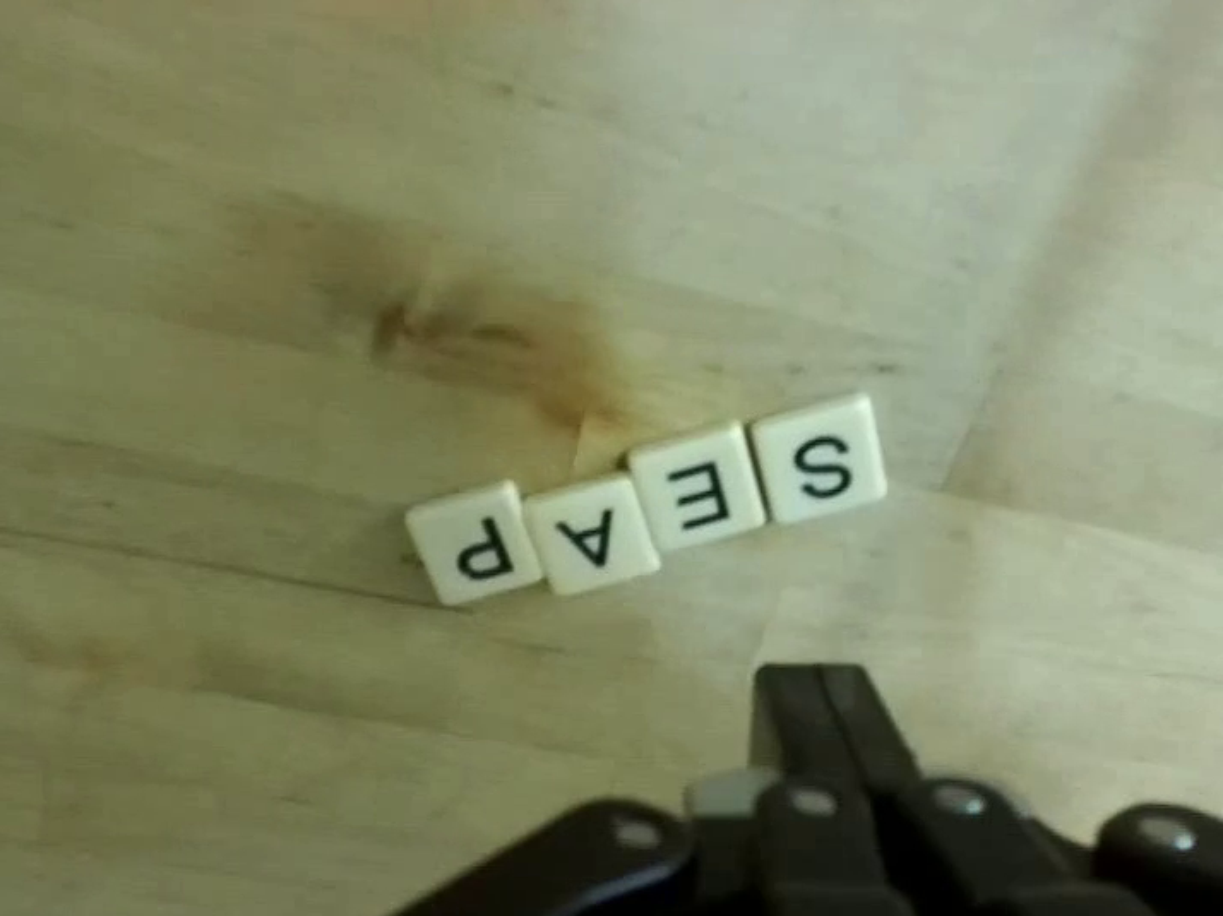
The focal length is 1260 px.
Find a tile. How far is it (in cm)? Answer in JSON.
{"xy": [591, 535], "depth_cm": 20.5}
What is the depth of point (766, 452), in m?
0.198
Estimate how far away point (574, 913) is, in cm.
10.8
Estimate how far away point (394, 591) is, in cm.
21.6
